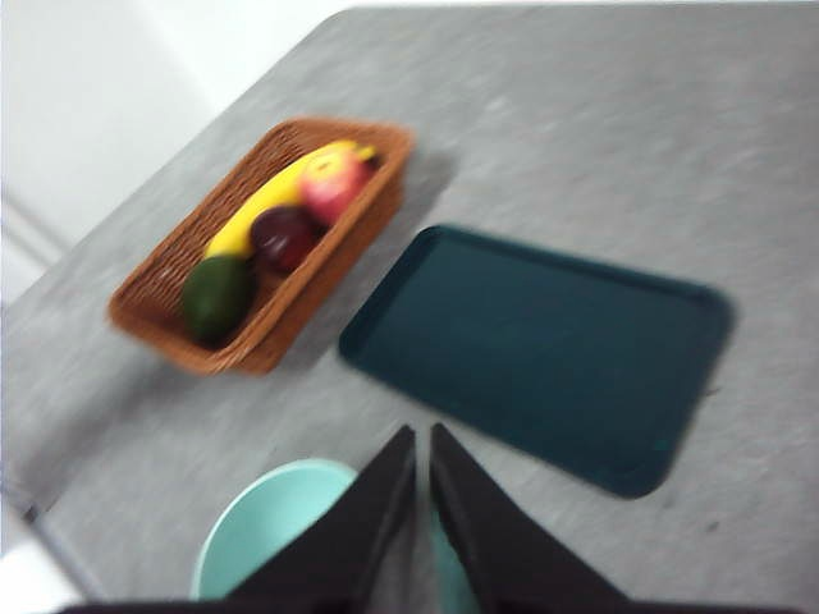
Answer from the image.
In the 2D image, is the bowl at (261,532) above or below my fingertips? below
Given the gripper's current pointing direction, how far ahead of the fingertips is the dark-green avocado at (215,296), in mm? about 374 mm
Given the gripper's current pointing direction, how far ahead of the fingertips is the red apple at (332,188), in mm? about 417 mm
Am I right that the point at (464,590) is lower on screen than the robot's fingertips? yes
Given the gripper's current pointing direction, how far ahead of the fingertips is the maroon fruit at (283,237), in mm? about 397 mm
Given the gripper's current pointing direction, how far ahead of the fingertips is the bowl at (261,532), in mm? about 193 mm
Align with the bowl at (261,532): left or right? left
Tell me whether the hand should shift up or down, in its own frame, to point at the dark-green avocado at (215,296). down
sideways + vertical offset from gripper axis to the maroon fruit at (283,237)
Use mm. left: 121 mm / down: 57 mm
